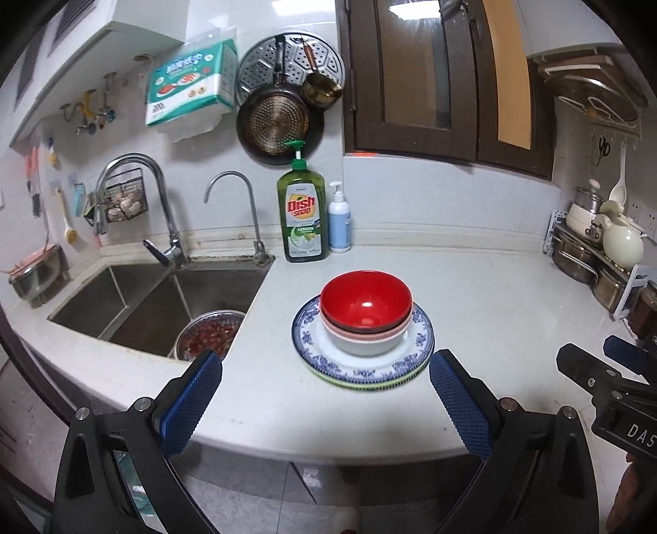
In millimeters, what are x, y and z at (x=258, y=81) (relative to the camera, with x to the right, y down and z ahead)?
(-174, -509, 487)

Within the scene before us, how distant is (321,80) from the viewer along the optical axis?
44.7 centimetres

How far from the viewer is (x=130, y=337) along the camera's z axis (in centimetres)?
47.9

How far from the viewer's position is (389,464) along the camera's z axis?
0.765ft

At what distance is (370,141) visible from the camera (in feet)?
2.012

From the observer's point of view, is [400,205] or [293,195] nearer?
[293,195]

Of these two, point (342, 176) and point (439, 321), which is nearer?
point (439, 321)

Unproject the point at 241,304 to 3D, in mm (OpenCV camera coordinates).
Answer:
(-244, 73, 704)

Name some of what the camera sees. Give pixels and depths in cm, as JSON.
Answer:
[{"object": "sink", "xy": [136, 304], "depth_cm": 52.2}, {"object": "stacked plates", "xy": [361, 363], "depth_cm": 32.8}]

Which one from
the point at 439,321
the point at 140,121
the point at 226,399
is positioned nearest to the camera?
the point at 226,399

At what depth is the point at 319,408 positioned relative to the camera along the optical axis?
29.1cm

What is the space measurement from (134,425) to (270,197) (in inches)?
26.64

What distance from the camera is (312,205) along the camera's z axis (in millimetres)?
552

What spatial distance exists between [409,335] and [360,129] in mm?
554

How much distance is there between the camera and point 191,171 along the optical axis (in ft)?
2.063

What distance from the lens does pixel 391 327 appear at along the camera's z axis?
0.965ft

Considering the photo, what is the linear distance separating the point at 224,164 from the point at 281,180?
22.0 cm

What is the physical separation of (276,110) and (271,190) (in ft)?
0.736
